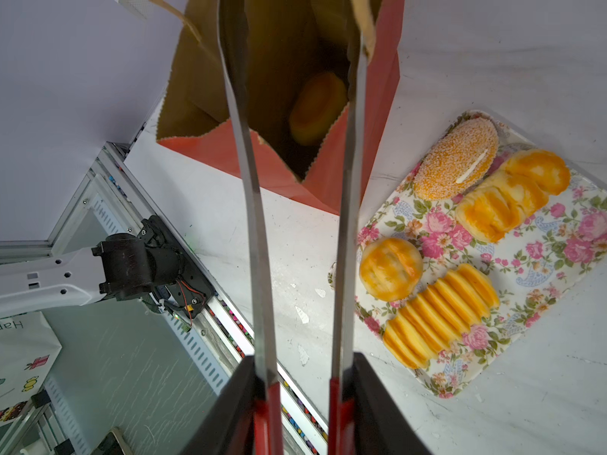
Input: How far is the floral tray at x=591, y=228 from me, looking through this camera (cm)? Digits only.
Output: 30.2
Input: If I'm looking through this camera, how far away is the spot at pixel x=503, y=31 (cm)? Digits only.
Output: 33.6
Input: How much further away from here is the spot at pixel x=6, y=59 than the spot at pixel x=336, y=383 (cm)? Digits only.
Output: 30.2
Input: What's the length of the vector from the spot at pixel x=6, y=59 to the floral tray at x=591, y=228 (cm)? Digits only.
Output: 83.3
